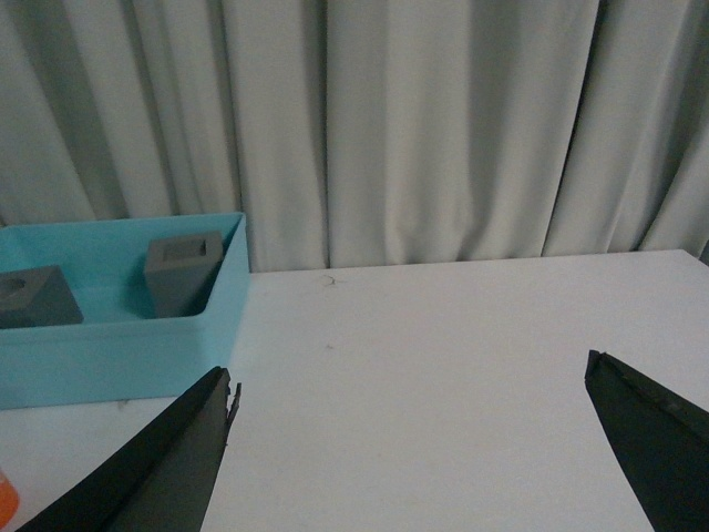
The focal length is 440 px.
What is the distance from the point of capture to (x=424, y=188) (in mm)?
613

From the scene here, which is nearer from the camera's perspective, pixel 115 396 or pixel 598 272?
pixel 115 396

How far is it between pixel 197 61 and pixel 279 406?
1.252 feet

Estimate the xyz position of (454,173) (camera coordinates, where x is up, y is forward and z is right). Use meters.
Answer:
(0.134, 0.603, 0.136)

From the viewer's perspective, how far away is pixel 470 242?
0.669 meters

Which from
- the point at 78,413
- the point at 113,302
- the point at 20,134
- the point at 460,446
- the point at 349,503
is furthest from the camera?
the point at 113,302

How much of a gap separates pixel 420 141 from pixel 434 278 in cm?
19.3

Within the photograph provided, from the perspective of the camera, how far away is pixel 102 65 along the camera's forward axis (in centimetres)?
48.3

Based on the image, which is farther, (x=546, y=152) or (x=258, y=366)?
(x=546, y=152)

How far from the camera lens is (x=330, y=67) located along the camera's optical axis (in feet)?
1.627

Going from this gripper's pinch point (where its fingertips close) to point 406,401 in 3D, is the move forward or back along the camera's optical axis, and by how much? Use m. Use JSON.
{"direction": "forward", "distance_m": 0.342}

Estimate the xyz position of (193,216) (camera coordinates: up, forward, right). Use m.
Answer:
(0.072, 0.581, -0.213)

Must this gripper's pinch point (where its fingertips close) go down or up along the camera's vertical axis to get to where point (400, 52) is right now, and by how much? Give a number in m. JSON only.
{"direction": "up", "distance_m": 0.270}

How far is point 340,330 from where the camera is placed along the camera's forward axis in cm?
54.0

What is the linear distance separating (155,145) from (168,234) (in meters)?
0.116

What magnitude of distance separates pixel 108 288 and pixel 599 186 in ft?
2.331

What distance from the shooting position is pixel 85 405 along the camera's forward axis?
0.447 metres

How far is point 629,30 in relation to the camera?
500 mm

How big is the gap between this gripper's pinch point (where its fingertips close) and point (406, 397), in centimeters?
36.6

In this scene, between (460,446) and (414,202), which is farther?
(414,202)

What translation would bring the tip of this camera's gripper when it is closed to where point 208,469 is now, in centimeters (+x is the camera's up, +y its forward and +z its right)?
(-1.7, -1.3, -3.7)

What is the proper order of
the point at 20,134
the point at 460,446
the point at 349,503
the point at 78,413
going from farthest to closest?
the point at 20,134 → the point at 78,413 → the point at 460,446 → the point at 349,503

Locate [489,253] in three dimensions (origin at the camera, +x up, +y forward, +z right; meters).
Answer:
(0.028, 0.672, 0.204)

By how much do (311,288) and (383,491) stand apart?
314 millimetres

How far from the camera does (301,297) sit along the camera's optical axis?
0.601 metres

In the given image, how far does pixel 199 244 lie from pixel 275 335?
0.150 metres

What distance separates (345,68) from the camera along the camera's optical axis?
493mm
